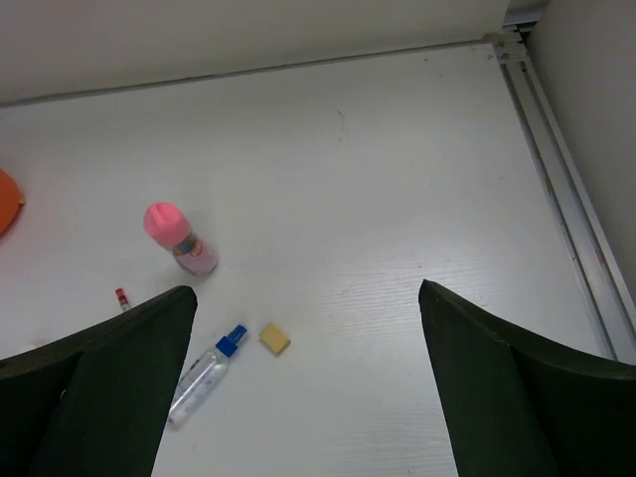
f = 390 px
**Question:** gap between jaw tips and the bottle at (169, 228)? Tell me briefly.
**Answer:** 30.8 centimeters from the fingertips.

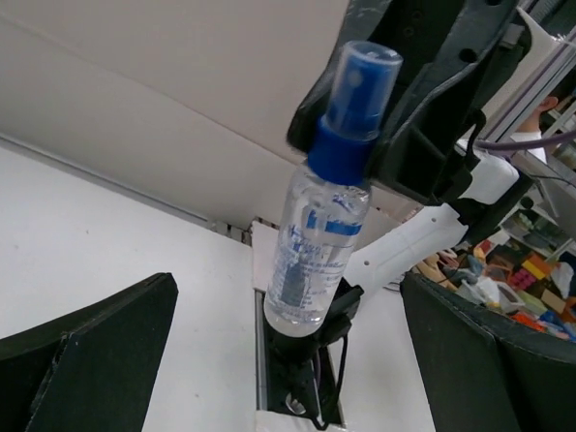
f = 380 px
**Question:** gap between jaw tips and the bottle? Tell me briefly.
**Answer:** 4.0 centimeters from the fingertips.

